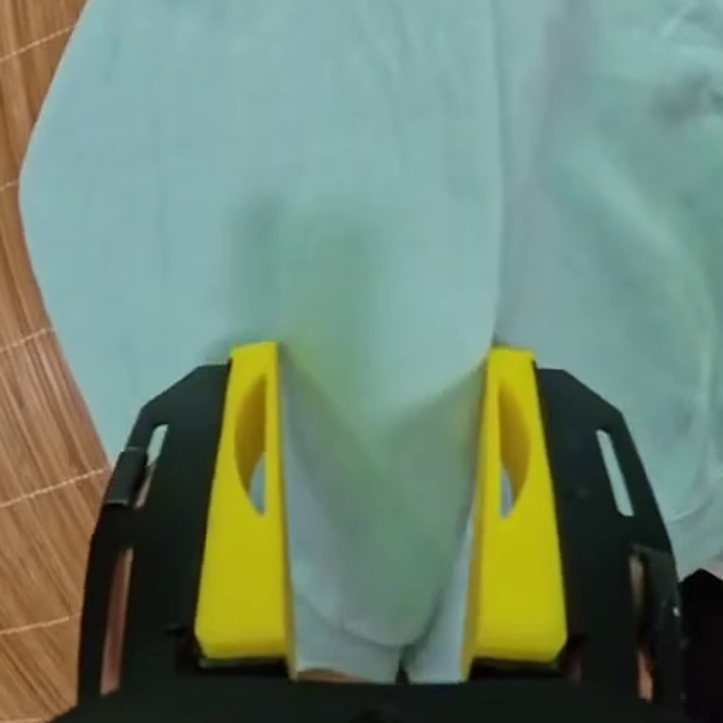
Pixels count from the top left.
Query: Estimate the distance between the camera and the surface at [40, 382]. Give it in cm. No need to be exact.
Result: 21 centimetres
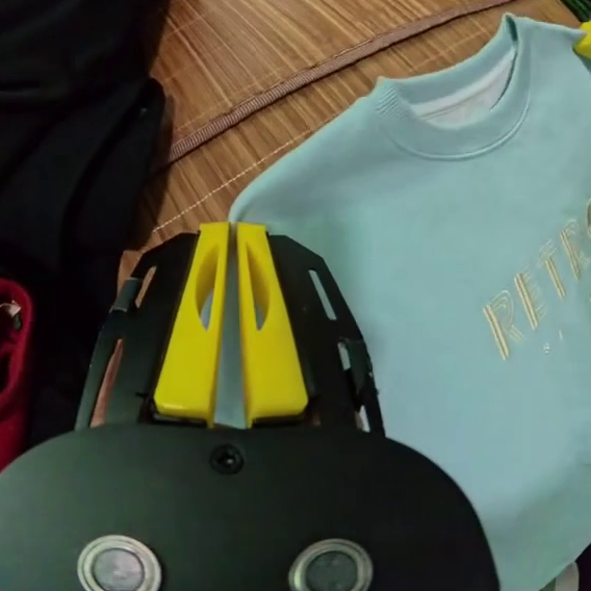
Query: Estimate the distance between the camera and the surface at [151, 459]. Give it in cm. No need to be exact.
Result: 5 centimetres
